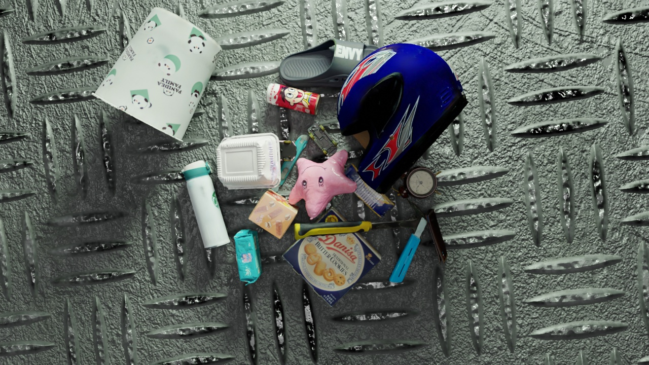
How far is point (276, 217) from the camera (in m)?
1.125
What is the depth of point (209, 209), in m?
1.161
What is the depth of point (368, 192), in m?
1.135
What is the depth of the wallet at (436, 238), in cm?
113.7
